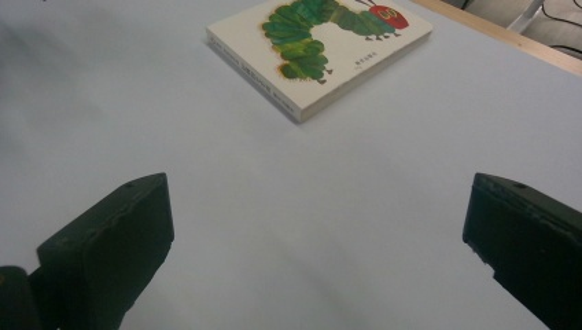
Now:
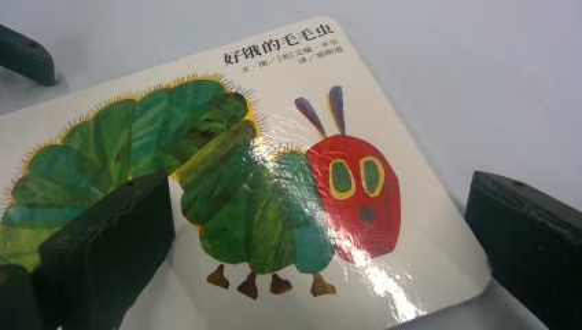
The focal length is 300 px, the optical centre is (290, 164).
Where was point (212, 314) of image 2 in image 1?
[213, 165]
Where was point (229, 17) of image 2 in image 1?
[198, 33]
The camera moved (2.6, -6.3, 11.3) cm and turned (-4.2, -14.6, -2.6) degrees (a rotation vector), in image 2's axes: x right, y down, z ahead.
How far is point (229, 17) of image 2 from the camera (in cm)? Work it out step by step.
Match in image 1: (198, 33)
Lens distortion: small
Corrected for the turn = (198, 33) rotated by (4.2, 14.6, 2.6) degrees = (282, 10)
Parallax in x = 282 - 229 = 53 px
Pixels from centre = 282 - 290 = -8 px
Depth = (focal length * move right - pixels from centre * move ahead) / parallax = (300 * 2.6 - (-8) * 11.3) / 53 = (780 - (-90.4)) / 53 = 870.4 / 53 = 16.4 cm
